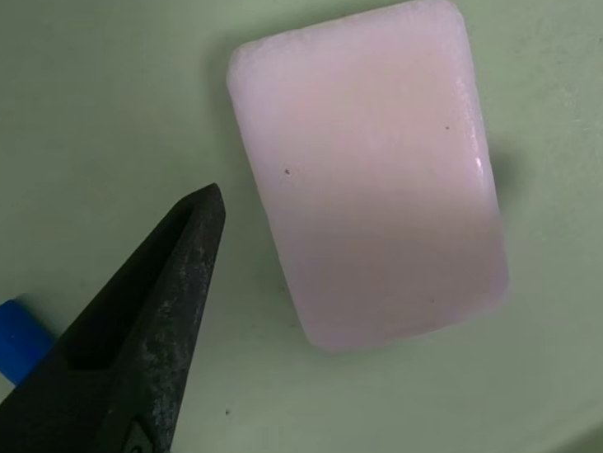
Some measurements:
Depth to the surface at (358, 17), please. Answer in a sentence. The camera sees the surface at (358, 17) at a depth of 4.9 inches.
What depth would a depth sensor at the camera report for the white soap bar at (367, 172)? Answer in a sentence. The white soap bar at (367, 172) has a depth from the camera of 5.2 inches.
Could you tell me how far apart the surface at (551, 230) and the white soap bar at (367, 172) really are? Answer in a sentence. The segment joining the surface at (551, 230) and the white soap bar at (367, 172) has a length of 2.6 inches.
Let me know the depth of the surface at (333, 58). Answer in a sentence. The range from the camera to the surface at (333, 58) is 5.0 inches.
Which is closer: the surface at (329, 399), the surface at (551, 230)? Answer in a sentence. When the surface at (329, 399) and the surface at (551, 230) are compared by distance to the camera, the closer is the surface at (551, 230).
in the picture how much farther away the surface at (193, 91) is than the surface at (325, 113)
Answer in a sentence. The additional distance from the camera to the surface at (193, 91), beyond the surface at (325, 113), is 1.2 inches.
